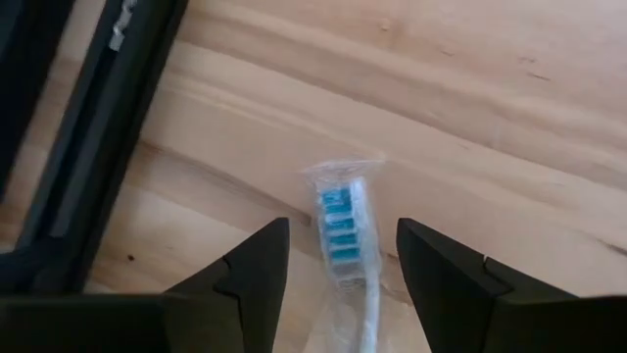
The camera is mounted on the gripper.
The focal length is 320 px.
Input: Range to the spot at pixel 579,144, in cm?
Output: Close to 11.9 centimeters.
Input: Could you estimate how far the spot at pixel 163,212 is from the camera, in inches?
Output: Its depth is about 5.3 inches.
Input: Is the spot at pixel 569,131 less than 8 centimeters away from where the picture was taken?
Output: no
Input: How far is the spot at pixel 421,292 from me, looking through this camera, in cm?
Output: 8.8 centimeters, roughly.
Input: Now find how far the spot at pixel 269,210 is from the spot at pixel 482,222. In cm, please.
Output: Just about 8.4 centimeters.
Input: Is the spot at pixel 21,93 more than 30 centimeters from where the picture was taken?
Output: no
